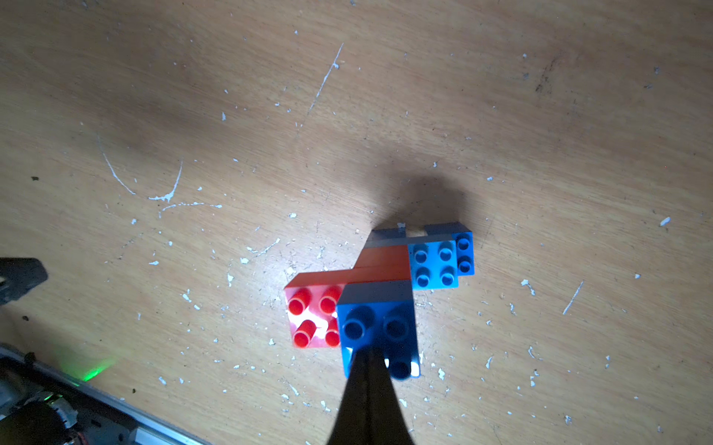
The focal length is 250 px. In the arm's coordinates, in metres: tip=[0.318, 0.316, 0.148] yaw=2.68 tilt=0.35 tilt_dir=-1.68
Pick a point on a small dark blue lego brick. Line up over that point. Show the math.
Small dark blue lego brick: at (374, 306)
Where the gripper would land: (381, 258)
Error right in the picture ≈ 0.005 m, ignoring height (the point only appears left of the landing spot because of the viewpoint)
Error up in the picture ≈ 0.022 m, ignoring height (the point only appears below the landing spot because of the viewpoint)
Picture right, in the arm's axes = (cos(yaw), sin(yaw)) = (cos(2.68), sin(2.68)) = (-0.895, 0.445)
Picture up, in the arm's axes = (-sin(yaw), cos(yaw)) = (-0.445, -0.895)
Move = error right × picture right + error up × picture up = 0.005 × (-0.895, 0.445) + 0.022 × (-0.445, -0.895) = (-0.014, -0.017) m
New position = tip + move = (0.318, 0.316) + (-0.014, -0.017) = (0.304, 0.299) m
Length of the move = √((-0.014)² + (-0.017)²) = 0.022 m
Already lined up (within 0.02 m)? 0.022 ≥ 0.02, so no
